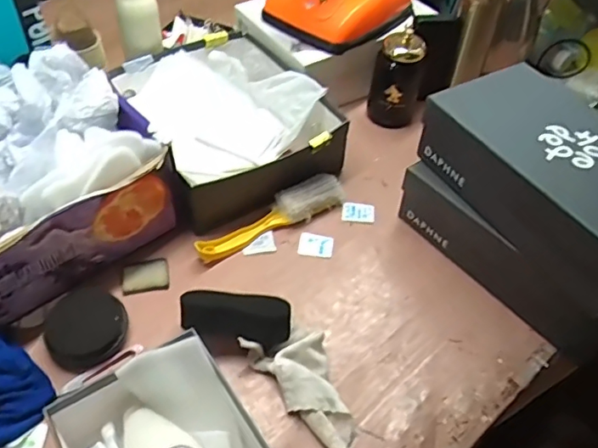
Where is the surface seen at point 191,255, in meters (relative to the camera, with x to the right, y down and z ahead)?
(-0.143, 0.042, 0.717)

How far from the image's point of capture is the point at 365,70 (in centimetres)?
89.3

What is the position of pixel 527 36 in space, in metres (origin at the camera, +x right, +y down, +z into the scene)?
(0.388, -0.318, 0.938)

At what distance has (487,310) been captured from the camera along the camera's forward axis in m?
0.704

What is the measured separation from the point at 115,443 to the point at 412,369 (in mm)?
333

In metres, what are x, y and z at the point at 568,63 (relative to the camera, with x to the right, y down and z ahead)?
(0.475, -0.285, 0.981)

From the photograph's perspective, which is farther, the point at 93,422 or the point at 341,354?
the point at 341,354

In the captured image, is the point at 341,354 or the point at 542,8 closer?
the point at 341,354

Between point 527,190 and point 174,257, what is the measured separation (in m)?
0.433

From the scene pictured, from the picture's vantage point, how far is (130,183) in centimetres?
62.3

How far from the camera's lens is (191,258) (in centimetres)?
71.5

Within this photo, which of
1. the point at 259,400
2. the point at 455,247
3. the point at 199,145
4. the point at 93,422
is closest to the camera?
the point at 93,422

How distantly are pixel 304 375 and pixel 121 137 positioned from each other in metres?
0.339

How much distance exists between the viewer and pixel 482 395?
2.000ft

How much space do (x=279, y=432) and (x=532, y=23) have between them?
775 mm

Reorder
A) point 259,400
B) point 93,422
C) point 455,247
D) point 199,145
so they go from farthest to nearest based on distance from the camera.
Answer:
point 199,145, point 455,247, point 259,400, point 93,422

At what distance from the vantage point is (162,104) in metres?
0.869

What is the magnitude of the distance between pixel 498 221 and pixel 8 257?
0.545 m

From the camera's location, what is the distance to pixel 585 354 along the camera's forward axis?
43.13 inches

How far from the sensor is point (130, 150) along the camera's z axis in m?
0.620

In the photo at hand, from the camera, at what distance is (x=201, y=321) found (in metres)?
0.619

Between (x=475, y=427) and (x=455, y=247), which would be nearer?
(x=475, y=427)

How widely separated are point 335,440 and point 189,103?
0.549 m
